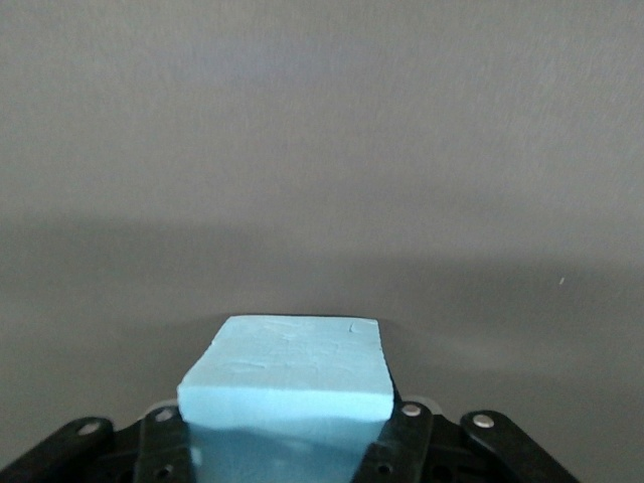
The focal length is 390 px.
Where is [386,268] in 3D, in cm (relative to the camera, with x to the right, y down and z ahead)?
(2.5, 0.9, 15.7)

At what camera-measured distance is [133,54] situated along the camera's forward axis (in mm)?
142

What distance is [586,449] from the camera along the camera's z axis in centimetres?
17.2

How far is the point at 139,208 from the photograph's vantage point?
0.155m

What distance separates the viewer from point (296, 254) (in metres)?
0.157

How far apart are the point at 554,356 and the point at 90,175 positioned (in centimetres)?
20.6

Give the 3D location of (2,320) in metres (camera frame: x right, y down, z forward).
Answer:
(-0.143, 0.033, 0.172)

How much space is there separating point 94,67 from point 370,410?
0.504 ft

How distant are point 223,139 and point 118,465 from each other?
0.110 m

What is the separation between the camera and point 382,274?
157 millimetres

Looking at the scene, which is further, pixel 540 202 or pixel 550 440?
pixel 550 440

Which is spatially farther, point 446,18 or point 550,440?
point 550,440

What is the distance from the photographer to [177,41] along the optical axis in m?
0.141

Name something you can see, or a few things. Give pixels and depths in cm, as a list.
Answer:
- blue block (287, 367): 12.0 cm

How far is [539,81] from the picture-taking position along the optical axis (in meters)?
0.140

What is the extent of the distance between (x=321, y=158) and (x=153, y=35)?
0.075 meters

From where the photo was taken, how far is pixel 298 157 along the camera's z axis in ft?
0.486
